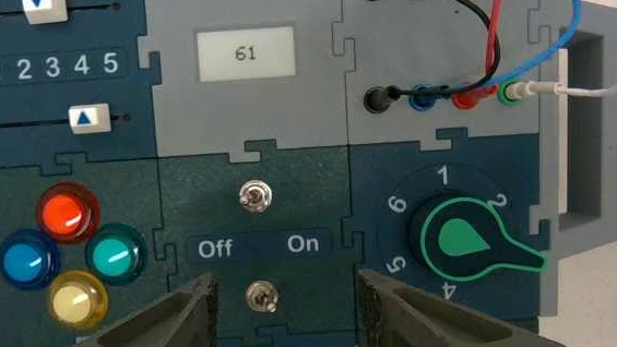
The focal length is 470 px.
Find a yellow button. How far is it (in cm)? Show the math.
Pixel: (76, 301)
Edges: (78, 270), (78, 331)
Size in pixels = 331 - 270 = 61 px
Real size ≈ 3.2 cm
Distance = focal length · real size / size in pixels = 470 · 3.2 / 61 = 24.7 cm
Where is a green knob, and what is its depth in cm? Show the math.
Pixel: (463, 248)
Edges: (478, 199), (478, 279)
Size in pixels = 279 - 199 = 80 px
Real size ≈ 3.9 cm
Distance = focal length · real size / size in pixels = 470 · 3.9 / 80 = 22.9 cm
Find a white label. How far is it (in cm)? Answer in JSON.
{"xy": [245, 52], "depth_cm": 24.1}
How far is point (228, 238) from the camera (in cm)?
25.0
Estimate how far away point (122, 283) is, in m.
0.25
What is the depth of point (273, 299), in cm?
25.0
